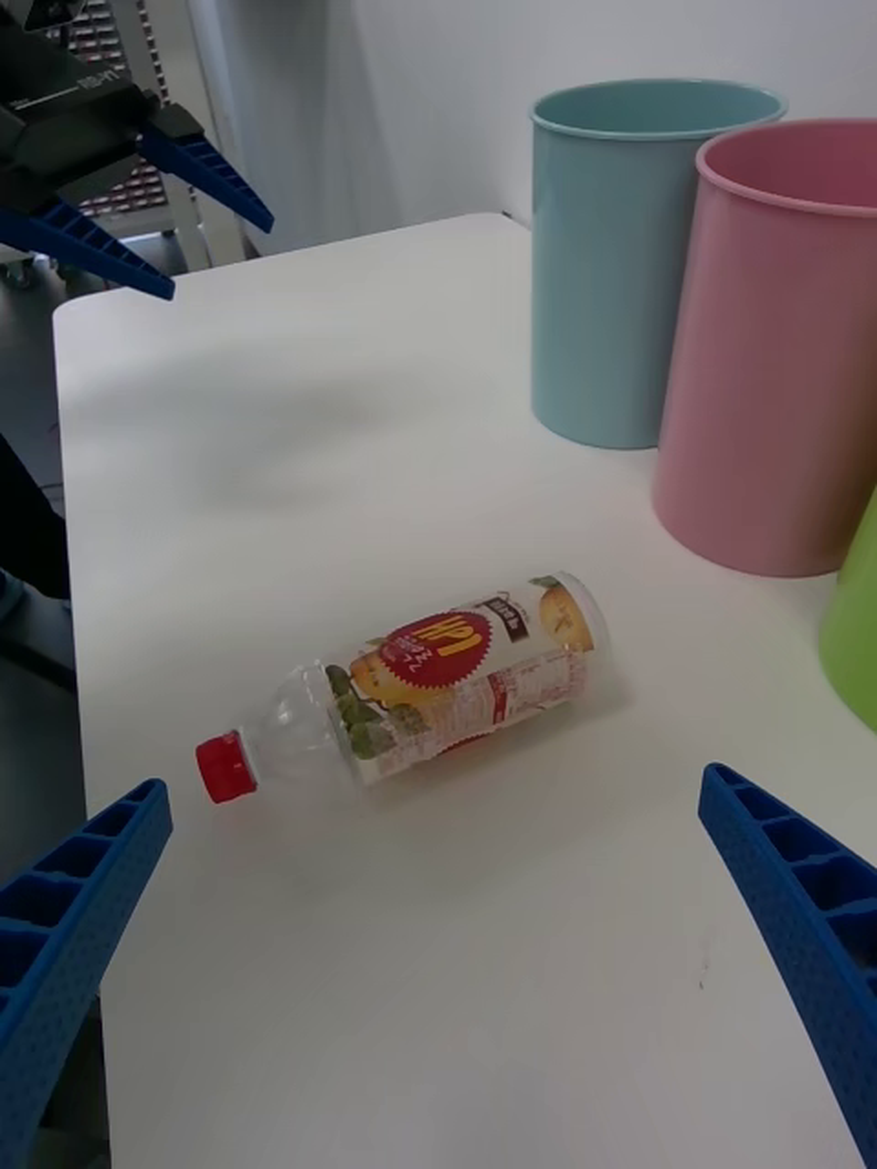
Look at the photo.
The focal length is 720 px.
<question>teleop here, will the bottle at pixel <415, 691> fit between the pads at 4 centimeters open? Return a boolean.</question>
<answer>false</answer>
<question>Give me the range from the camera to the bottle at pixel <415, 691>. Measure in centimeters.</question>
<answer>approx. 34.1 centimeters</answer>
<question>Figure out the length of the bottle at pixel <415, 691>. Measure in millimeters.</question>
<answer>approx. 209 millimeters</answer>
